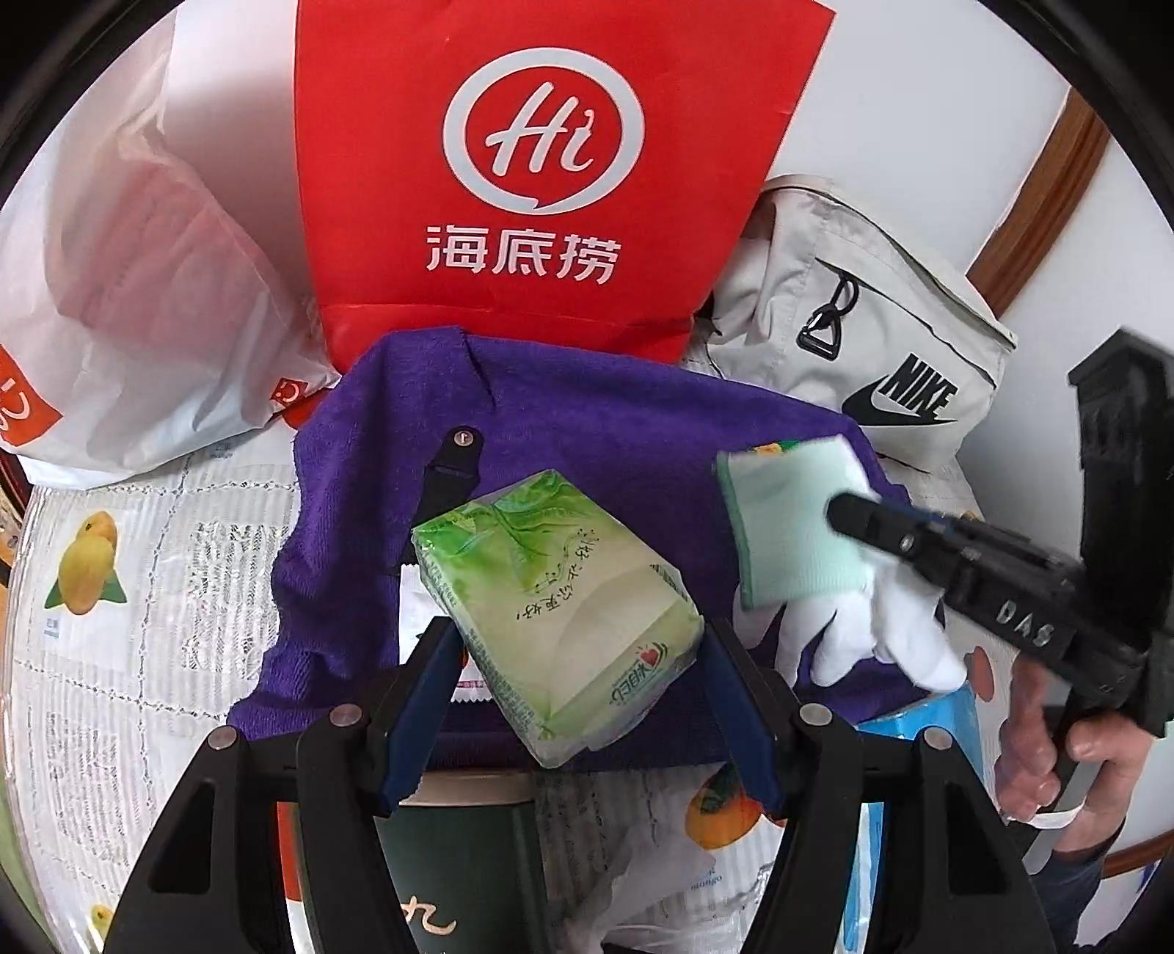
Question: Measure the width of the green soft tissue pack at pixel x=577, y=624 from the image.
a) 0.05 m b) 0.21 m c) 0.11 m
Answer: a

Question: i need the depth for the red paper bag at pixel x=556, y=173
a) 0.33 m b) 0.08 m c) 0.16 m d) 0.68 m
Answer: c

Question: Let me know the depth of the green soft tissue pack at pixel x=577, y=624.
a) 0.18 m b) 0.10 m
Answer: b

